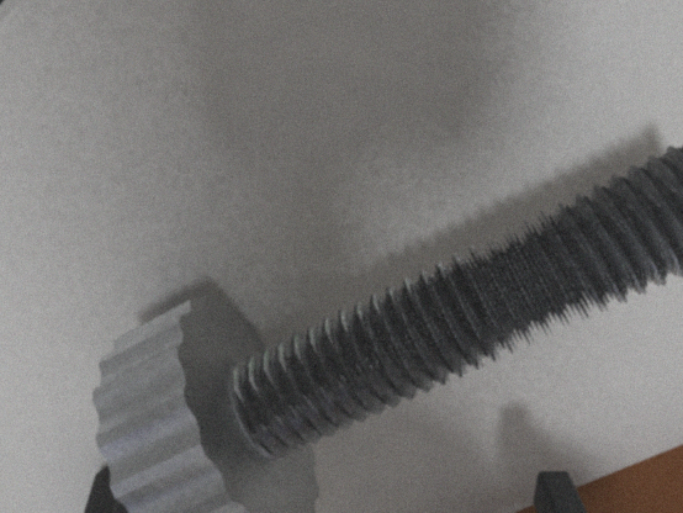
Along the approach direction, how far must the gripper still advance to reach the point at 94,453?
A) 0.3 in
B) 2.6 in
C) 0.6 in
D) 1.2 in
D
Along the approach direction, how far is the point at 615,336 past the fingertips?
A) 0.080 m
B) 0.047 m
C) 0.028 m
C
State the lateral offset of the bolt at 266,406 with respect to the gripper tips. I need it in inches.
0.6 in left
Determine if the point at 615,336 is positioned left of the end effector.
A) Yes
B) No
B
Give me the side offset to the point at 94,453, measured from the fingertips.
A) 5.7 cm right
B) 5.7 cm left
B
